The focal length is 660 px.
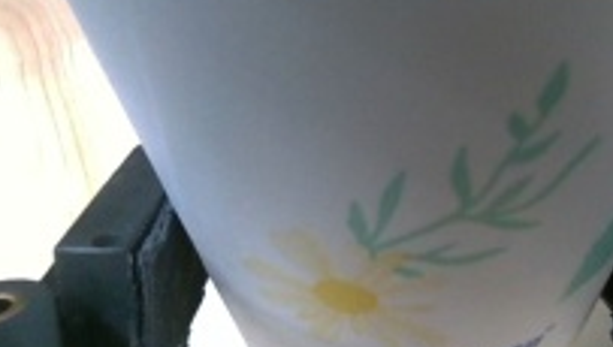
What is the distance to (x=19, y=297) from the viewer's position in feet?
0.22

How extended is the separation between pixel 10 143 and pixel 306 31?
0.20m

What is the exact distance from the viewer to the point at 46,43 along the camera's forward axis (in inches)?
10.03

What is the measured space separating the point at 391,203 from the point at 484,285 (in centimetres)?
1.5

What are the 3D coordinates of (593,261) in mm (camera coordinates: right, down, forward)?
(29, 9, 66)

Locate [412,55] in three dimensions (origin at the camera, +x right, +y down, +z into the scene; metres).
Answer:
(0.007, -0.008, 0.042)

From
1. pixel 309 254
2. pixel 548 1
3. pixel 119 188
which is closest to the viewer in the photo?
pixel 548 1

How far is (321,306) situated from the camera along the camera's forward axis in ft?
0.22

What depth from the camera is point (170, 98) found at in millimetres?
52

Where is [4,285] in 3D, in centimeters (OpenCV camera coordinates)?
(-3.1, 1.1, 7.0)

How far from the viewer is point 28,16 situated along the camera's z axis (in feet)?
0.88

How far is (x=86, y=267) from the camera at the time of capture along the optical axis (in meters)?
0.07

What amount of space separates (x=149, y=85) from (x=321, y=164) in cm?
1.5

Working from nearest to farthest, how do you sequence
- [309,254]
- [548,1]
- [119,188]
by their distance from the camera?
[548,1]
[309,254]
[119,188]

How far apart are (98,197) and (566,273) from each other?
0.05m

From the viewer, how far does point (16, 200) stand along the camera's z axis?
7.97 inches

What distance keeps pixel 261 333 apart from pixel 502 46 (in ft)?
0.16

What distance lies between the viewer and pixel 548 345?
0.249 ft

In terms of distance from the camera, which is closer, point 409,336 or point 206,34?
point 206,34

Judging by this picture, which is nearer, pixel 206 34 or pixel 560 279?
pixel 206 34

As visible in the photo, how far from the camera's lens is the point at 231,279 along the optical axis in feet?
0.24
